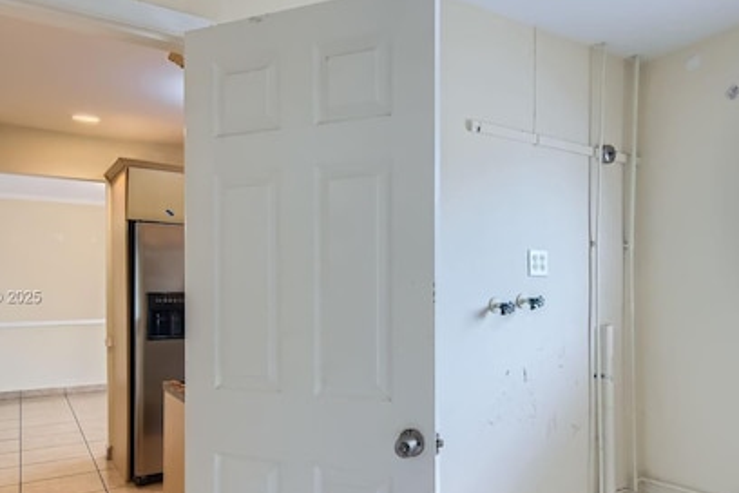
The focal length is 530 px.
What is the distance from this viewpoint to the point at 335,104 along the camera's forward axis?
1464 millimetres

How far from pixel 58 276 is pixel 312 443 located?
627cm

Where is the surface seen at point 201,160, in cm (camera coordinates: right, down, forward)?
(-49, -24, 160)

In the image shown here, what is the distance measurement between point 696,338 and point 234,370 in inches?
85.8

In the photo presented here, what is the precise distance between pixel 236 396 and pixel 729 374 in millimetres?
2205

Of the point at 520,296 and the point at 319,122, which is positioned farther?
the point at 520,296

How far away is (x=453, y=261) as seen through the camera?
216 centimetres

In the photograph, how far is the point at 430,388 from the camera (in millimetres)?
1299

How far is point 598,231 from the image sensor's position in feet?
8.46

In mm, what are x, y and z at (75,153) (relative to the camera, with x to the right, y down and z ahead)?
(-2282, -706, 4321)

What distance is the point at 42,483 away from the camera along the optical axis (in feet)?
11.4

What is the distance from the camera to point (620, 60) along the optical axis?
273 cm

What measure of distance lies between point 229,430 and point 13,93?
3011mm

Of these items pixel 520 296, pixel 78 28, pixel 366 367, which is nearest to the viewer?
pixel 366 367

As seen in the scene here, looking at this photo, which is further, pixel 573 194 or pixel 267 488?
pixel 573 194

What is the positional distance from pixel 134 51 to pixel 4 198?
4501 millimetres

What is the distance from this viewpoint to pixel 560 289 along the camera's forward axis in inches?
96.3

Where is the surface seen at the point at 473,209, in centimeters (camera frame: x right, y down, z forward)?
(44, -15, 223)

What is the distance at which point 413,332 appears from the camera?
4.36 ft

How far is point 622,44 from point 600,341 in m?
1.43

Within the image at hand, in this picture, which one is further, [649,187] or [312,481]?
[649,187]

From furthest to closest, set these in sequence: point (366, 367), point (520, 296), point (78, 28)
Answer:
point (520, 296) > point (78, 28) > point (366, 367)

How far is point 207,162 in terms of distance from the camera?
1.59 metres
